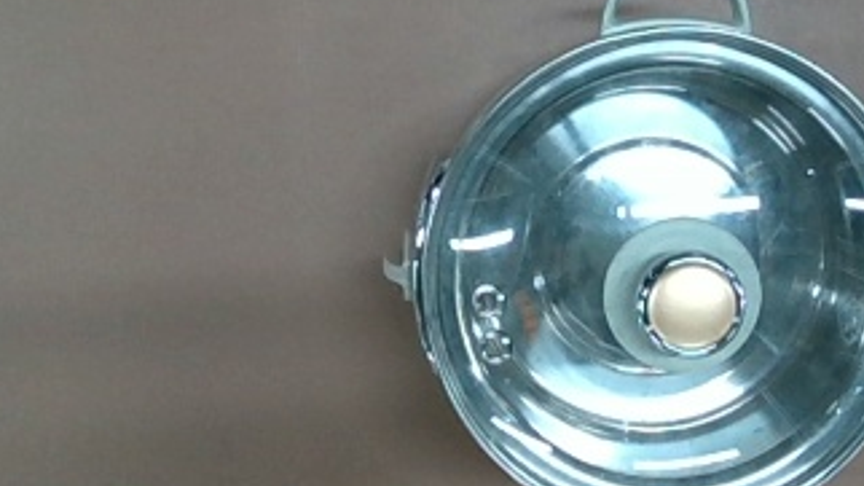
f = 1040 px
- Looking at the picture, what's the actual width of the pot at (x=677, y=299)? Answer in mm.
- roughly 244 millimeters
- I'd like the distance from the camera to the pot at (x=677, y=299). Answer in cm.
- roughly 44.2 centimeters
